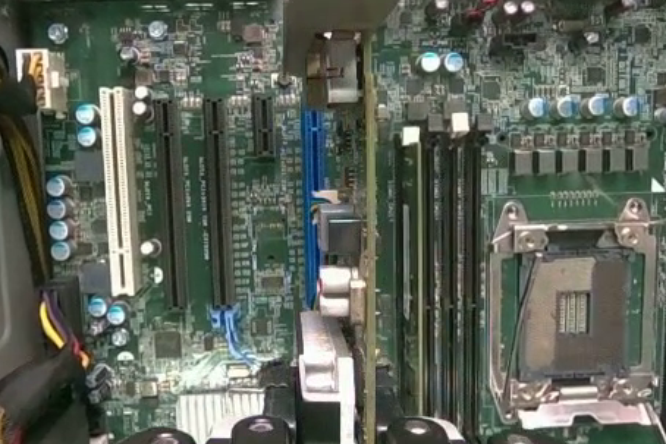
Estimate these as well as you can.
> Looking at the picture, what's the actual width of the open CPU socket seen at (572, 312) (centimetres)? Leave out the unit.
7.7
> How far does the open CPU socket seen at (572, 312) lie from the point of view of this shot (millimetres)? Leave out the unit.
259
